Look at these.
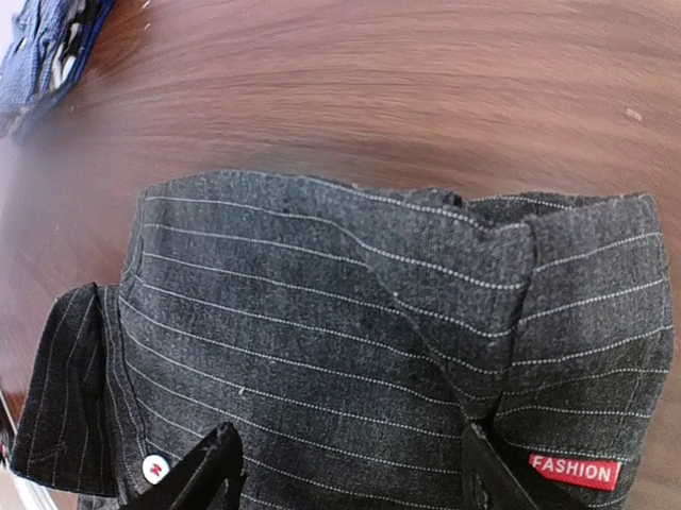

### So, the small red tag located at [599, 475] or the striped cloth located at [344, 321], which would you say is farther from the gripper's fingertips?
the small red tag

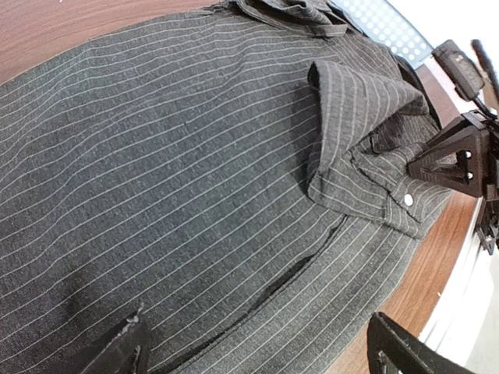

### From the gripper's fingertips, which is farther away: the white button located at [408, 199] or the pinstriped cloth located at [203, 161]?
the white button

